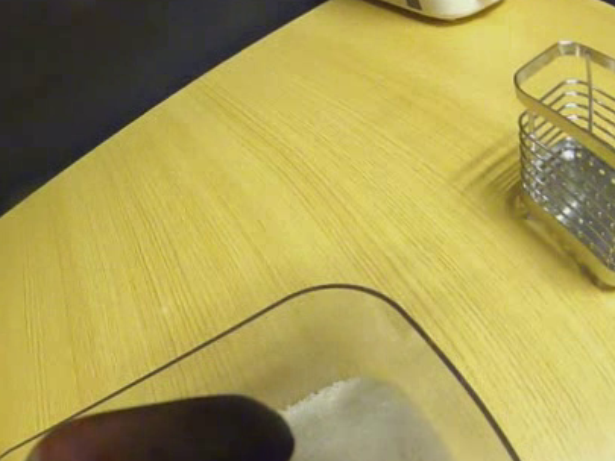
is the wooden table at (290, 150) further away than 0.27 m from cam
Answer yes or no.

Yes.

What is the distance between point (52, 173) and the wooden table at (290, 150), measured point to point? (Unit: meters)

It's about 0.275 m.

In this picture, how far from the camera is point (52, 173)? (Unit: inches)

19.3 in or so.

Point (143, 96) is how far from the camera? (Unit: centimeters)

The camera is 49.7 cm from point (143, 96).

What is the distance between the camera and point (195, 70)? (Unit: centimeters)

Looks like 52.2 cm.

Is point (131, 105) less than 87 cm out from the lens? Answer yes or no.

Yes.

